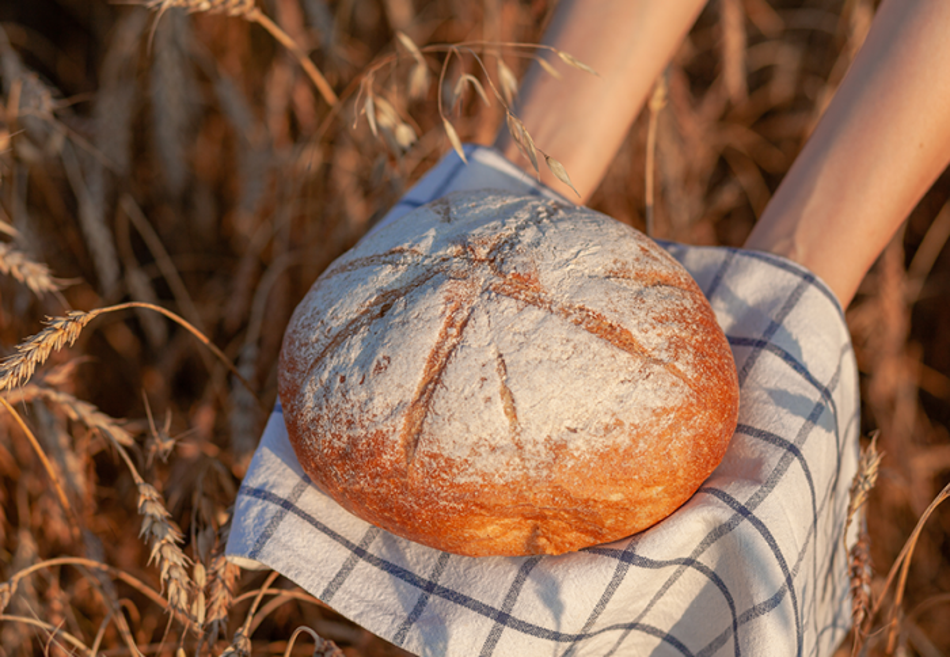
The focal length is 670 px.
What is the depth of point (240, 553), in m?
0.398
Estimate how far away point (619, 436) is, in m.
0.343
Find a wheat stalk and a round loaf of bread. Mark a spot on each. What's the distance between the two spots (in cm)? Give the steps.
Wheat stalk: at (164, 547), depth ≈ 37.5 cm
Round loaf of bread: at (508, 379), depth ≈ 34.6 cm
Difference across the image ≈ 21.3 cm
Depth difference = 37.5 − 34.6 = 2.9 cm
Distance = √(difference across the image² + depth difference²) = √(21.3² + 2.9²) = 21.5 cm
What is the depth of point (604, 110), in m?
0.531
